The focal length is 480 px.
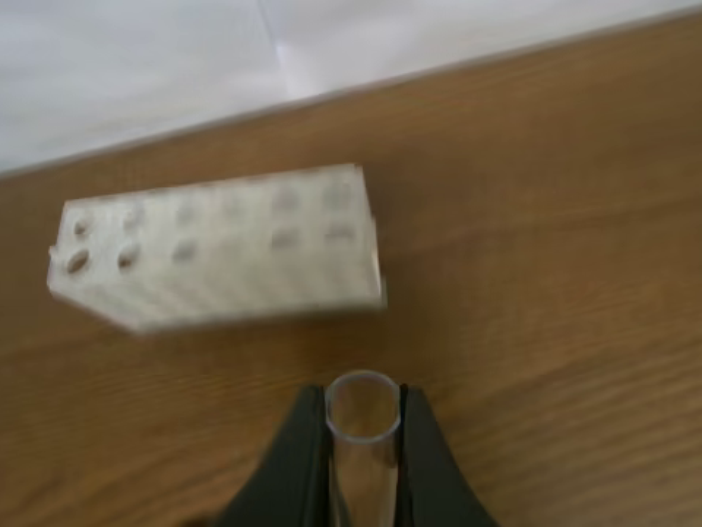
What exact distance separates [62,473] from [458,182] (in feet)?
1.11

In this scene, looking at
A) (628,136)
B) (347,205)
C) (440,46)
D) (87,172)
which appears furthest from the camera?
(87,172)

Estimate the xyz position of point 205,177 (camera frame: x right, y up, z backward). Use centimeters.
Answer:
(-11.8, 7.0, -39.4)

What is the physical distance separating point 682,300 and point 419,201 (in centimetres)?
18.7

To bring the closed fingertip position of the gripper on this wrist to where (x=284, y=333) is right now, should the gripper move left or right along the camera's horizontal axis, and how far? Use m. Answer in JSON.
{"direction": "left", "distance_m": 0.048}

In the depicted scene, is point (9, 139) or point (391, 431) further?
point (9, 139)

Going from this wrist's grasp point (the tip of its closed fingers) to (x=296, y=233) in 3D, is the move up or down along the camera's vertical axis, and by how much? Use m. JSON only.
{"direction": "up", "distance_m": 0.048}

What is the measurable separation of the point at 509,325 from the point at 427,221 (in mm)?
95

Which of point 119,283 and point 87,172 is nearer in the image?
point 119,283

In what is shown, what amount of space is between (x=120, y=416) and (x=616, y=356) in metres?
0.33

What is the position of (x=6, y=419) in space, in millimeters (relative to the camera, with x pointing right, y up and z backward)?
(-237, -107, -333)

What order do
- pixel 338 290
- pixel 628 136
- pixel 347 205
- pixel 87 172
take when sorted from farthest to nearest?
pixel 87 172
pixel 628 136
pixel 338 290
pixel 347 205

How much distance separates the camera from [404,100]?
400 millimetres

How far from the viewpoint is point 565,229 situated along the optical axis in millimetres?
335

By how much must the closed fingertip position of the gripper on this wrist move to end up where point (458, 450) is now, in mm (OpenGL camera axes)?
(62, -80, -185)

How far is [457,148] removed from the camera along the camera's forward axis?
374 mm

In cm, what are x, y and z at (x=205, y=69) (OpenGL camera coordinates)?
(-11.1, 14.8, -36.8)

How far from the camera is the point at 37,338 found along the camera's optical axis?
1.165 feet

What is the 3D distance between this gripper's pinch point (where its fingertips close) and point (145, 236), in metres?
0.21

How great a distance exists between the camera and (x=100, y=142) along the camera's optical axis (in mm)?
418

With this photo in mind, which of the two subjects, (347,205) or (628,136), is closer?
(347,205)

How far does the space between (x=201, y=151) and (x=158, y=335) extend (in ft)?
0.52

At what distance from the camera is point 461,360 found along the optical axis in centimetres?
30.7

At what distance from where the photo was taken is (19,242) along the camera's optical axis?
1.292ft

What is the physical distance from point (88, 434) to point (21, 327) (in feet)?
0.34

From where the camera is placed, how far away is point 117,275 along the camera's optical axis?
0.27m

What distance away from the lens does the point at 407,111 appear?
15.53 inches
